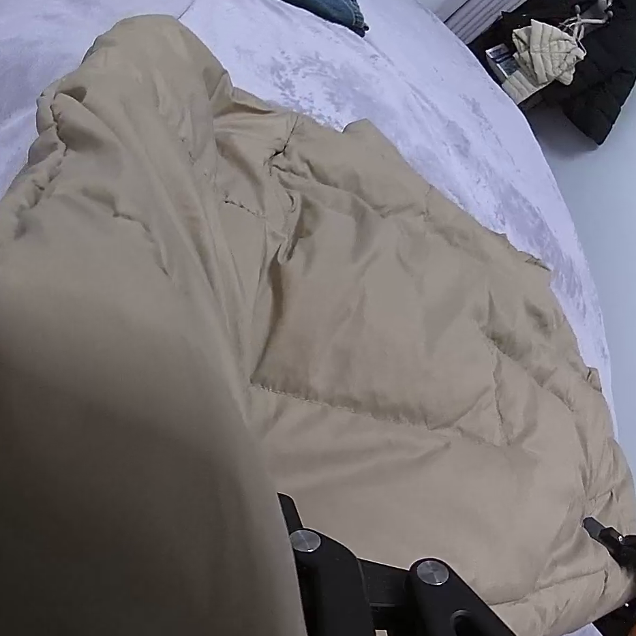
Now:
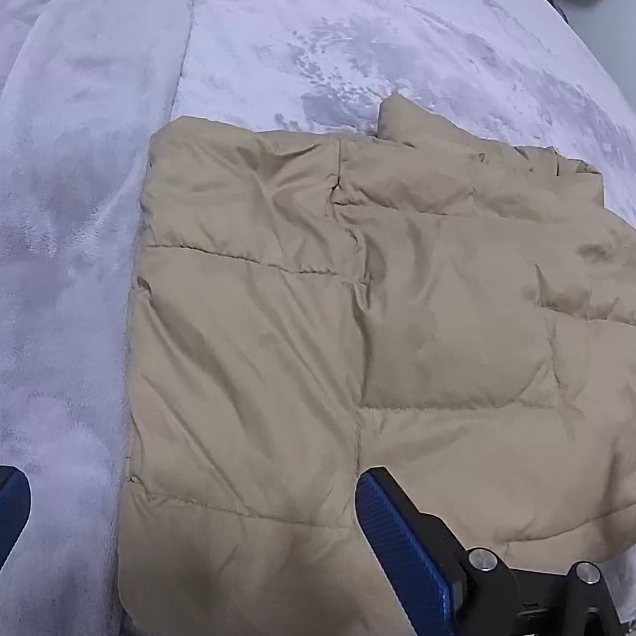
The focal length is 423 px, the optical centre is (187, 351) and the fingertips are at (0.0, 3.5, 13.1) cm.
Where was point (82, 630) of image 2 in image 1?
out of view
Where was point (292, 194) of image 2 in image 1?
[233, 137]
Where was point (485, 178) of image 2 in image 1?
[440, 207]
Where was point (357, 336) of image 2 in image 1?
[267, 297]
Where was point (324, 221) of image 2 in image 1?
[262, 170]
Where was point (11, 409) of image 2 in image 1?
out of view
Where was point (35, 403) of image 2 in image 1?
out of view
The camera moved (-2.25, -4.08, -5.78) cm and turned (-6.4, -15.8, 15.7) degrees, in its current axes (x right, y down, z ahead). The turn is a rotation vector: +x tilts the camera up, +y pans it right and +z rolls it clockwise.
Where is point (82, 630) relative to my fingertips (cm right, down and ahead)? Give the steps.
In image 1: out of view, so can't triangulate
Depth by eye ≈ 18.6 cm
Right of the camera ≈ -5.7 cm
Down from the camera ≈ 15.0 cm
From the fingertips = (right, down, depth) − fingertips = (-5.7, 15.0, 18.6) − (0.0, 3.5, 13.1) = (-5.7, 11.5, 5.5) cm
Between the fingers? no
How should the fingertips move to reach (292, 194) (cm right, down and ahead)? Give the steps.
In image 1: (233, 137)
Lens distortion: noticeable, but triangulation still works here
Without the rotation = (233, 137) rotated by (6.4, 15.8, -15.7) degrees = (287, 38)
Parallax in y = 38 − 194 = -156 px
Pixels from centre = 38 − 351 = -313 px
Depth = (focal length × move down − pixels from centre × move ahead) / parallax = (423 × (-4.08) − (-313) × (-5.78)) / (-156) = (-1725.84 − 1809.14) / (-156) = -3534.98 / (-156) = 22.7 cm
Right of the camera ≈ 6.1 cm
Down from the camera ≈ -9.1 cm
From the fingertips = (right, down, depth) − fingertips = (6.1, -9.1, 22.7) − (0.0, 3.5, 13.1) = (6.1, -12.6, 9.6) cm
Between the fingers? no
